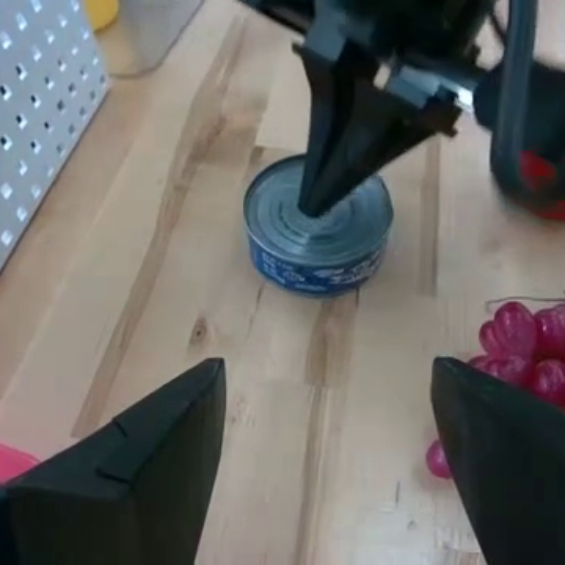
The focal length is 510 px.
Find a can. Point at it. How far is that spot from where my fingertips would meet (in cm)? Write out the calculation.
Where the fingertips would meet: at (332, 376), depth ≈ 11.0 cm
Can: at (314, 253), depth ≈ 26.7 cm
Forward = object depth - fingertip depth = 26.7 - 11.0 = 15.7 cm
Right of the fingertips ≈ 0.5 cm
Down from the fingertips ≈ -3.7 cm
Distance = sqrt(forward^2 + right^2 + down^2) = sqrt(15.7^2 + 0.5^2 + (-3.7)^2) = 16.1 cm
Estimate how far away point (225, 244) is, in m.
0.314
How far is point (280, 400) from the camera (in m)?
0.256
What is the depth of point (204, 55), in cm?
43.3
